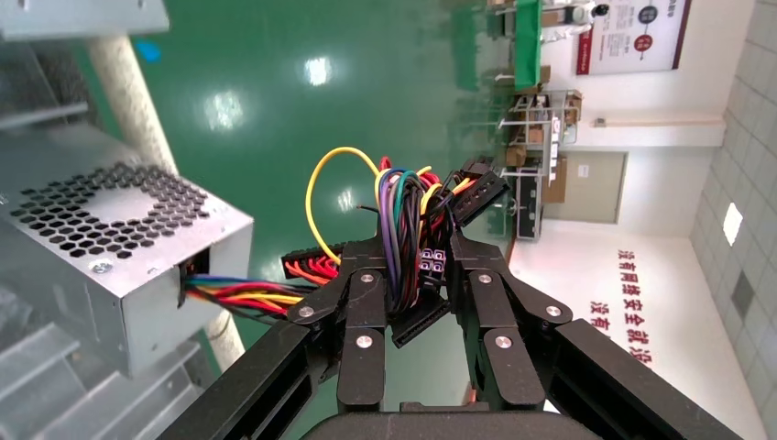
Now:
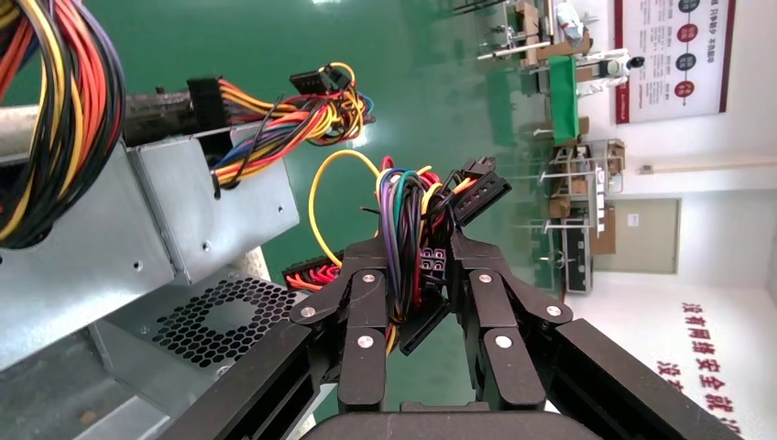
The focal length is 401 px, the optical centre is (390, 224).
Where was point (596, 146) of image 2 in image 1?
[555, 96]
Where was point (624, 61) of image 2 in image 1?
[589, 8]
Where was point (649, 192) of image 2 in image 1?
[600, 145]
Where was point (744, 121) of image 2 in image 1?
[693, 79]
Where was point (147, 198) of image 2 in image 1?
out of view
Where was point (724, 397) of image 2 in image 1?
[642, 331]
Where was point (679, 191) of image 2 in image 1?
[627, 145]
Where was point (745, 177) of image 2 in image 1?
[687, 134]
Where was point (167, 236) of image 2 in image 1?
out of view
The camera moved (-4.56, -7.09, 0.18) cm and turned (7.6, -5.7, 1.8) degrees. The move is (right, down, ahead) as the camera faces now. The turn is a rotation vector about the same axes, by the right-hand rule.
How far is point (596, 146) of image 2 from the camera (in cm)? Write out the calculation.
Match in image 1: (555, 96)
Lens distortion: small
Without the rotation = (555, 96) rotated by (-7.6, 5.7, -1.8) degrees = (594, 142)
Disparity in y = 142 - 146 = -4 px, too small to triangulate
Depth ≈ 664.4 cm
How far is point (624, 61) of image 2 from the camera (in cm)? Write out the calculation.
Match in image 1: (589, 8)
Lens distortion: small
Without the rotation = (589, 8) rotated by (-7.6, 5.7, -1.8) degrees = (621, 56)
Disparity in y = 56 - 61 = -5 px, too small to triangulate
Depth ≈ 516.9 cm
